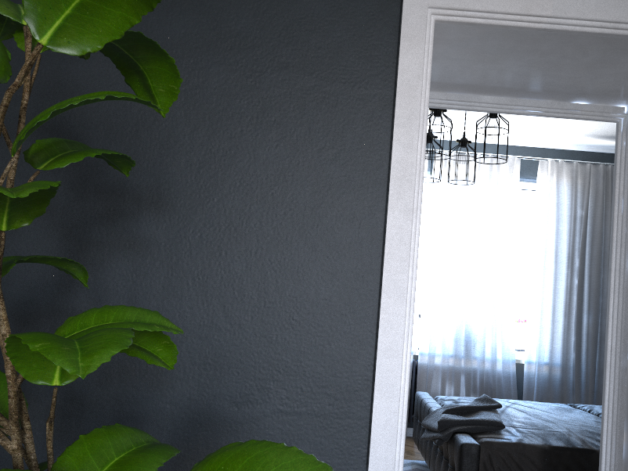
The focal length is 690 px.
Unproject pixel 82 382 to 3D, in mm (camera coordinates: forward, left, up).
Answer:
(2084, 689, -438)

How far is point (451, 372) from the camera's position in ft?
21.4

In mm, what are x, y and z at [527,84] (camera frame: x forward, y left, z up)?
(2849, -881, 625)

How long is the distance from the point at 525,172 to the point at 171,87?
6129 mm

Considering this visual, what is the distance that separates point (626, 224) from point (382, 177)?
1.45 m

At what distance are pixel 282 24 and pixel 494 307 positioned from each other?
488 cm

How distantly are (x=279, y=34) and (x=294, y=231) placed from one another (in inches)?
24.2

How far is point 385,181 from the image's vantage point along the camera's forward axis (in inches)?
83.3

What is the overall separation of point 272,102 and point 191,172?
0.33 m

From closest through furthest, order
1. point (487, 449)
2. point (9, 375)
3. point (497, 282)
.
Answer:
point (9, 375) < point (487, 449) < point (497, 282)

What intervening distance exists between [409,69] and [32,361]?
4.85 ft

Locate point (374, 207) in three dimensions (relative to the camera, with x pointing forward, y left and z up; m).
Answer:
(2.11, -0.18, 0.08)

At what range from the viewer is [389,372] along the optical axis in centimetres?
203

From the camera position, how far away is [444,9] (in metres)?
2.13

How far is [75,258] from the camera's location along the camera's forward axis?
2.12 m

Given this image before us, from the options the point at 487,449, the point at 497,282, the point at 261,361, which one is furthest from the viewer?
the point at 497,282

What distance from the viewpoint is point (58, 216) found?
2129mm

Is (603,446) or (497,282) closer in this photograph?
(603,446)

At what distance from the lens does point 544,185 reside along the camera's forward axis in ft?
21.9

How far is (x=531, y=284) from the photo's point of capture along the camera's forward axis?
259 inches

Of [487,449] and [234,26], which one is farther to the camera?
[487,449]

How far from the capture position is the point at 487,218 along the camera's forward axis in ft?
21.7

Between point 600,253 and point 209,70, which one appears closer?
point 209,70
